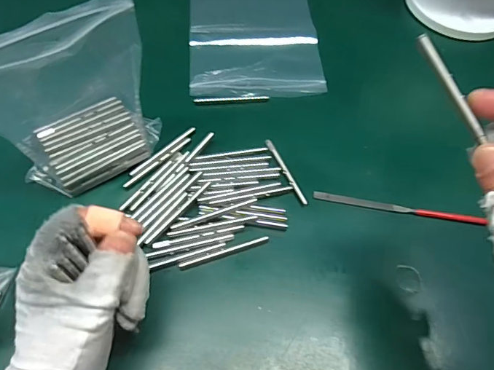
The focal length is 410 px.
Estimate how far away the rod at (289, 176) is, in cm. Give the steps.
Edge pixels: (266, 139), (306, 205)
Actual span ~ 7.3 cm
Span in the image = sqrt((306 - 266)**2 + (205 - 139)**2) = 77 px
Depth = focal length * actual span / span in the image = 410 * 7.3 / 77 = 38.9 cm
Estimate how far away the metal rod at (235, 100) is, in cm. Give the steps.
Edge pixels: (193, 101), (269, 98)
Actual span ~ 8.2 cm
Span in the image = sqrt((269 - 193)**2 + (101 - 98)**2) = 76 px
Depth = focal length * actual span / span in the image = 410 * 8.2 / 76 = 44.2 cm
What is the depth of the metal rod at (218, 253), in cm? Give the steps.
Edge pixels: (179, 267), (268, 238)
Actual span ~ 8.0 cm
Span in the image = sqrt((268 - 179)**2 + (267 - 238)**2) = 94 px
Depth = focal length * actual span / span in the image = 410 * 8.0 / 94 = 34.9 cm
